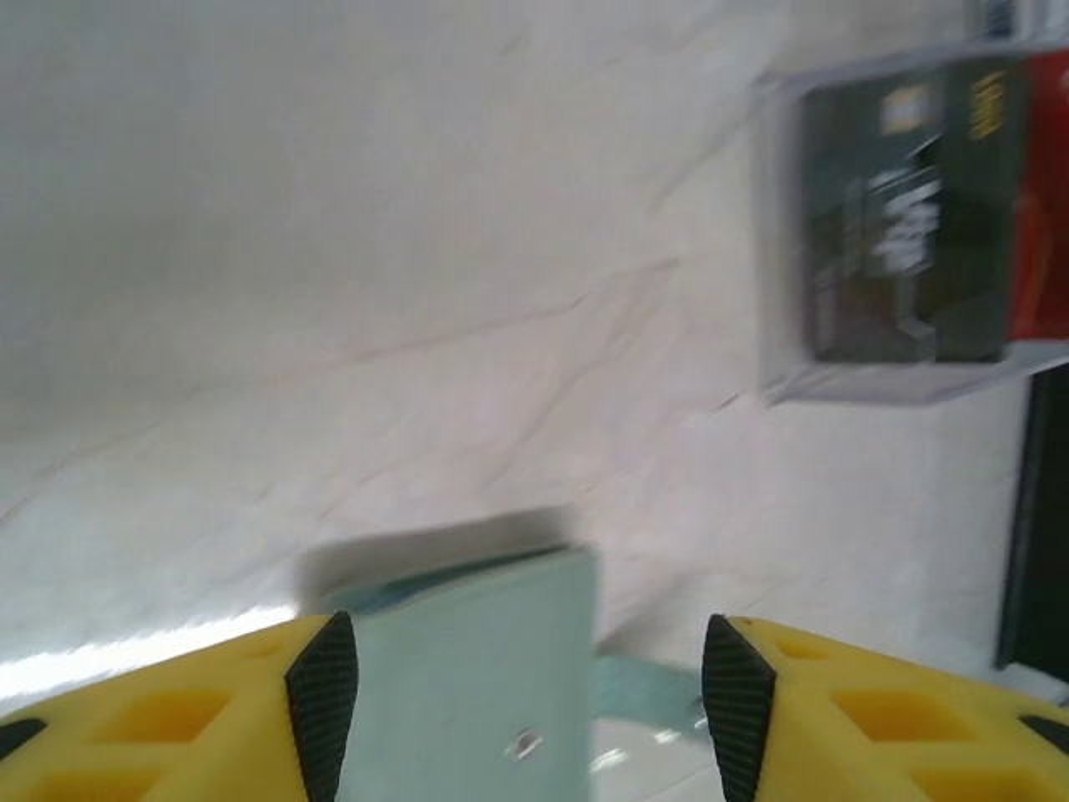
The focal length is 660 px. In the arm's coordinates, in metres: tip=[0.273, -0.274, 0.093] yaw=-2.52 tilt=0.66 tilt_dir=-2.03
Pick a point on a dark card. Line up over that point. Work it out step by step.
Dark card: at (911, 218)
Where the gripper would land: (345, 511)
Offset right in the picture ~ 0.164 m
Offset up in the picture ~ 0.073 m
Picture right, in the arm's axes = (cos(yaw), sin(yaw)) = (cos(-2.52), sin(-2.52)) = (-0.813, -0.582)
Picture up, in the arm's axes = (-sin(yaw), cos(yaw)) = (0.582, -0.813)
Move = offset right * picture right + offset up * picture up = 0.164 * (-0.813, -0.582) + 0.073 * (0.582, -0.813) = (-0.091, -0.155) m
Target = tip + move = (0.273, -0.274) + (-0.091, -0.155) = (0.182, -0.429) m
Distance to move = sqrt((-0.091)**2 + (-0.155)**2) = 0.180 m
Lined up before the move (within 0.02 m)? 0.180 >= 0.02, so no
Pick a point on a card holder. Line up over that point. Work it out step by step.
Card holder: at (476, 660)
Where the gripper would land: (345, 511)
Offset right in the picture ~ 0.027 m
Offset up in the picture ~ -0.041 m
Picture right, in the arm's axes = (cos(yaw), sin(yaw)) = (cos(-2.52), sin(-2.52)) = (-0.813, -0.582)
Picture up, in the arm's axes = (-sin(yaw), cos(yaw)) = (0.582, -0.813)
Move = offset right * picture right + offset up * picture up = 0.027 * (-0.813, -0.582) + (-0.041) * (0.582, -0.813) = (-0.046, 0.018) m
Target = tip + move = (0.273, -0.274) + (-0.046, 0.018) = (0.227, -0.256) m
Distance to move = sqrt((-0.046)**2 + 0.018**2) = 0.049 m
Lined up before the move (within 0.02 m)? 0.049 >= 0.02, so no
